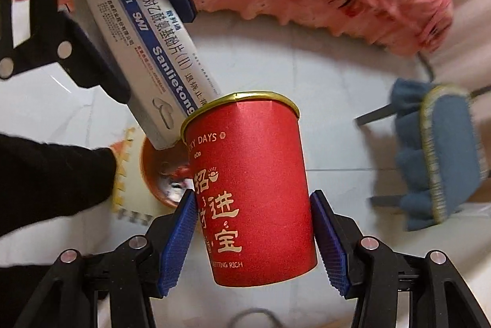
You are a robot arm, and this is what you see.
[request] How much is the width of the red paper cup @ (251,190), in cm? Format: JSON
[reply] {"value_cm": 4.9}
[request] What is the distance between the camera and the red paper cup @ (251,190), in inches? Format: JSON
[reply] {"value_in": 3.6}
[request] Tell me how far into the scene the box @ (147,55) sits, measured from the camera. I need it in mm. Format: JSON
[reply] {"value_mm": 121}
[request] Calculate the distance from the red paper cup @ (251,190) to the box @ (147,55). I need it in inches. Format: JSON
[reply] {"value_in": 3.6}
